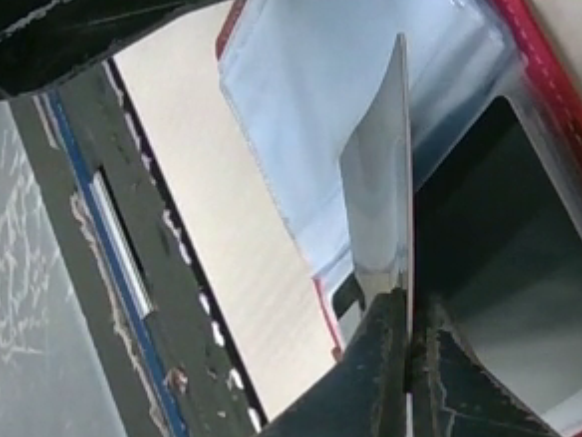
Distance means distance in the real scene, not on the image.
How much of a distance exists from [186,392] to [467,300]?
0.597 feet

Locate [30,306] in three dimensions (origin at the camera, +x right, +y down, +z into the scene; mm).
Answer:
(-139, 48, 499)

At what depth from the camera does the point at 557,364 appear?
153 mm

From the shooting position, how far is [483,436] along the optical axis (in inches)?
3.25

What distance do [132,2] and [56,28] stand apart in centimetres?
2.2

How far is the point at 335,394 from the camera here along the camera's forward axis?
0.098 meters

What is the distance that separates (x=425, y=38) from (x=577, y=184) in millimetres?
46

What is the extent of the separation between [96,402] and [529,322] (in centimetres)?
30.3

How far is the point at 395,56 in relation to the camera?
0.177 metres

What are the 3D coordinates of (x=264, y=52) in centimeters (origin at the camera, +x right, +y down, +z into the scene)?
(-0.6, -4.3, 22.6)

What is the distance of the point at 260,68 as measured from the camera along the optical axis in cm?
22.8

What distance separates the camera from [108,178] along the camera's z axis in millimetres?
370

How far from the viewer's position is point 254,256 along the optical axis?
0.893 feet

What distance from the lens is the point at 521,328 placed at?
0.159 metres

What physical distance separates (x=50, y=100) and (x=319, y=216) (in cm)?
24.0

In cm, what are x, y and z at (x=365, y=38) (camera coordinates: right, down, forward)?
(1.7, -3.9, 18.8)

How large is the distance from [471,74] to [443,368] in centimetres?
7.8

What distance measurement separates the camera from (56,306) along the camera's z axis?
45.2 cm
